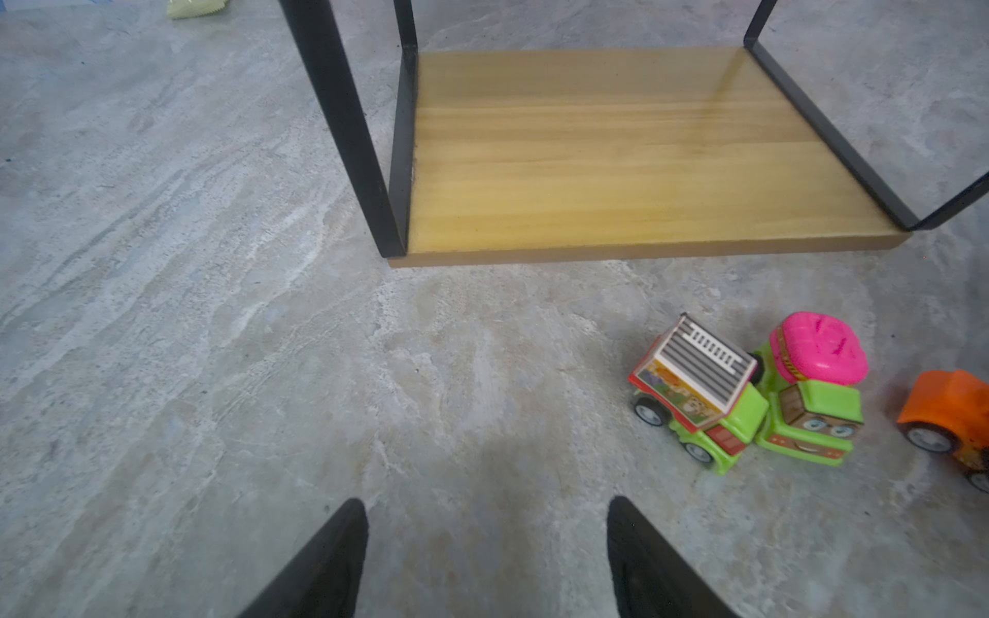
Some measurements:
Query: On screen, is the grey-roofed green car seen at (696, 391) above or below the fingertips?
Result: above
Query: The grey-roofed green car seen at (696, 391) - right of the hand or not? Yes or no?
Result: yes
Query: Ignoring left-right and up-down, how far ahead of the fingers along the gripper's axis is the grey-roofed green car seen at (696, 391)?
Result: around 34 millimeters
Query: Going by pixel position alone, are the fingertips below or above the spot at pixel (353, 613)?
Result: above
